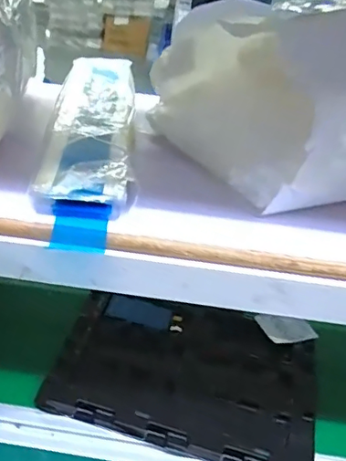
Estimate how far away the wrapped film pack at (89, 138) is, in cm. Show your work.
Opposite edges: (118, 58), (79, 202)
Real size ~ 15.0 cm
Size in pixels = sqrt((118 - 79)**2 + (202 - 58)**2) = 149 px
Focal length ~ 530 px
Depth = focal length * real size / size in pixels = 530 * 15.0 / 149 = 53.4 cm
